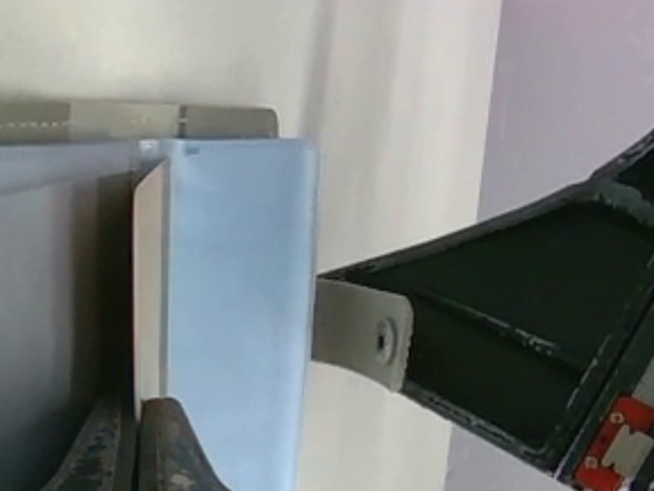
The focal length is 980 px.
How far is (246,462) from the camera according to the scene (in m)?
0.200

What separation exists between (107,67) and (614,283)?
122 mm

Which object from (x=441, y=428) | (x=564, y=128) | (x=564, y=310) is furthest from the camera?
(x=564, y=128)

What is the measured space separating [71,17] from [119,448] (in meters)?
0.073

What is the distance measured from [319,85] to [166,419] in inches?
7.05

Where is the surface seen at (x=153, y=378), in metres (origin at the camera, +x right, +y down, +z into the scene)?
(-0.030, 0.023, 0.166)

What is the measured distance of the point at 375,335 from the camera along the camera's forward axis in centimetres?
24.1

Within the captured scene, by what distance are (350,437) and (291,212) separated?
6.82 inches

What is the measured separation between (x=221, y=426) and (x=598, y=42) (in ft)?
2.044

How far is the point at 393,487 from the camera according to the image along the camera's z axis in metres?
0.454

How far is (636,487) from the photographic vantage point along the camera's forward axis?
0.202 metres

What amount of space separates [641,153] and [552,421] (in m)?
0.061

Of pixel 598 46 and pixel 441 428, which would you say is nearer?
pixel 441 428

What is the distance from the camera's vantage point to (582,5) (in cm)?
76.1

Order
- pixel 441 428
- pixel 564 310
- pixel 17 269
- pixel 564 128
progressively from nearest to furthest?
pixel 17 269
pixel 564 310
pixel 441 428
pixel 564 128

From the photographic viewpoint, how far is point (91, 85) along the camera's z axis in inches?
6.30

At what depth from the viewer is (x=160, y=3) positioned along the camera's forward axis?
0.185m

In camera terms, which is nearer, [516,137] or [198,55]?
[198,55]

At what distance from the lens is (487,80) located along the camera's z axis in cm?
65.4

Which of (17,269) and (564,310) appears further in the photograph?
(564,310)

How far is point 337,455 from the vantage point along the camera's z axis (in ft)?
1.132

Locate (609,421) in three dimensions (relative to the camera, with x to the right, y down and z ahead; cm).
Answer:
(5.4, 3.5, 20.3)

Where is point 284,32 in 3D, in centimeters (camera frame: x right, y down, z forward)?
(-1.2, -5.4, 25.7)
